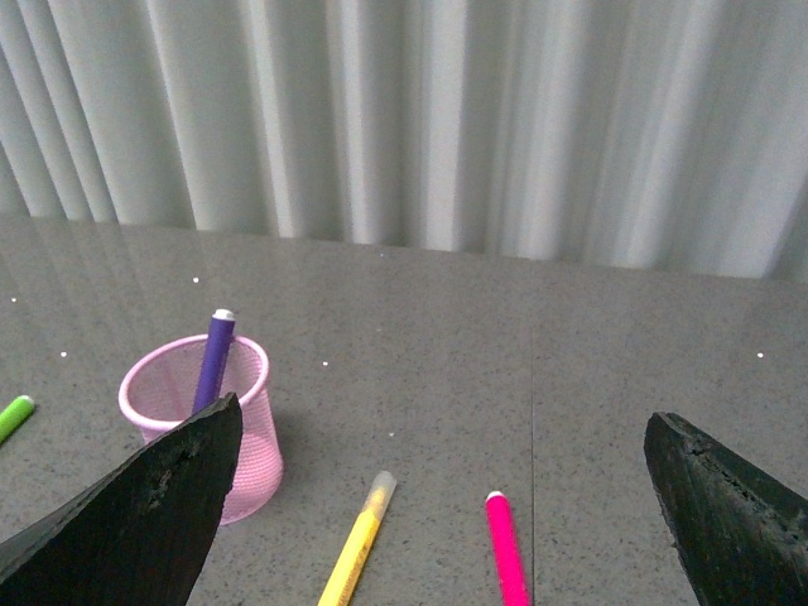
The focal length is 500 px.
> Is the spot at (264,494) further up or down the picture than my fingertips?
down
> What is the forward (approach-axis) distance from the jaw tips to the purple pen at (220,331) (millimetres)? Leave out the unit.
190
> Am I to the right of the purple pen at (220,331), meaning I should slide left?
yes
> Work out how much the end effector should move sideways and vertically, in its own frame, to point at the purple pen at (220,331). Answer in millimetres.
124 to the left, then 101 down
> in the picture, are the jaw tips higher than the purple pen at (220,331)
no
